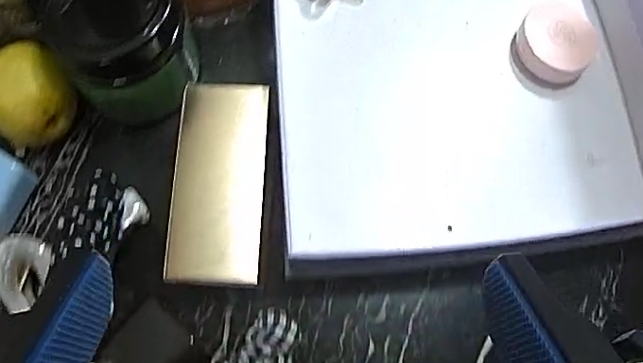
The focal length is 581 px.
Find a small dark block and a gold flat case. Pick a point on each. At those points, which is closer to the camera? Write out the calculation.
Small dark block: pixel (151, 353), depth ≈ 24.4 cm
Gold flat case: pixel (217, 185), depth ≈ 27.4 cm
Depths: 24.4 < 27.4
Answer: small dark block
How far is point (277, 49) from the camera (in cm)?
28.0
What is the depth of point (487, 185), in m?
0.306
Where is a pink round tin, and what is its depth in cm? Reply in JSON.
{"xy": [553, 48], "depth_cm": 31.7}
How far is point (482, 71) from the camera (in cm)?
33.4
